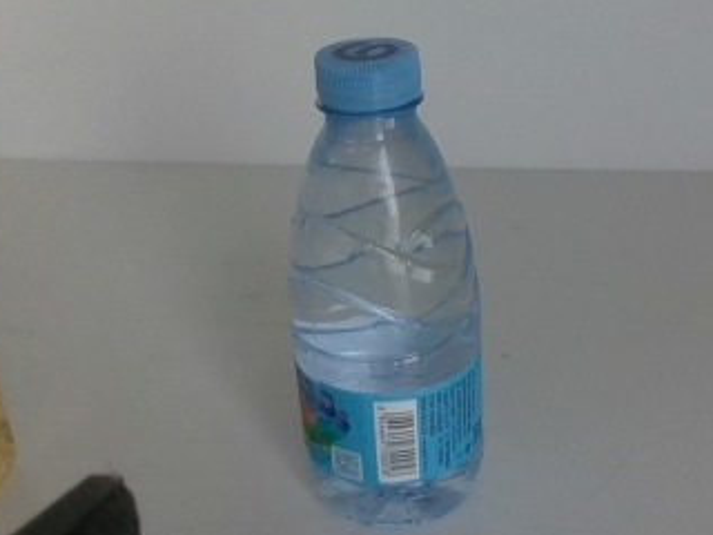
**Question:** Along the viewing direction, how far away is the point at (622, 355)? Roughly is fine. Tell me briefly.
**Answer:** Depth: 45 cm.

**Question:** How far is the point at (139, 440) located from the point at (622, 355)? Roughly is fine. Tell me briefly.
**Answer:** Just about 21 cm.

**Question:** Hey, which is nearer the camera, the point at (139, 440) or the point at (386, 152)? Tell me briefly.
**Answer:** The point at (386, 152).

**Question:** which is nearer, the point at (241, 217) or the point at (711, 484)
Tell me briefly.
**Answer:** the point at (711, 484)

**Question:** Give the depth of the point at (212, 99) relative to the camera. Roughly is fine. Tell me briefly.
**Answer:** Maybe 64 cm.

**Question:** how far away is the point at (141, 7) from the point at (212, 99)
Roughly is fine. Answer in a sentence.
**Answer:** It's about 7 cm.

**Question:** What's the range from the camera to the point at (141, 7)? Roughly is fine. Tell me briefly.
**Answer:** About 62 cm from the camera.

